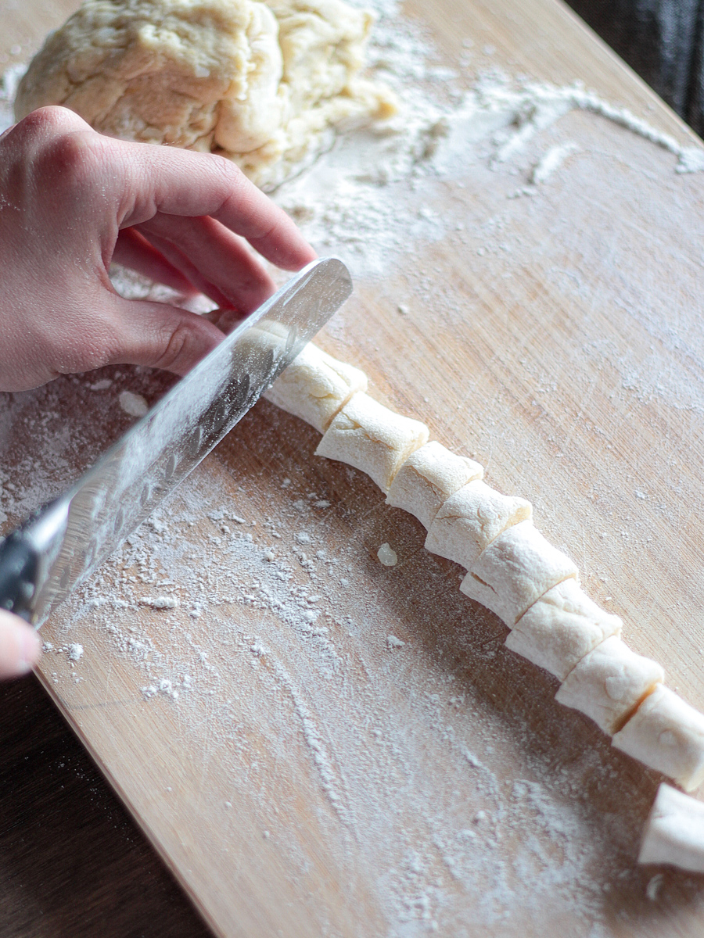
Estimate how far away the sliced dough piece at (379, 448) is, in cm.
42.3
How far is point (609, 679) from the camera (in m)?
0.378
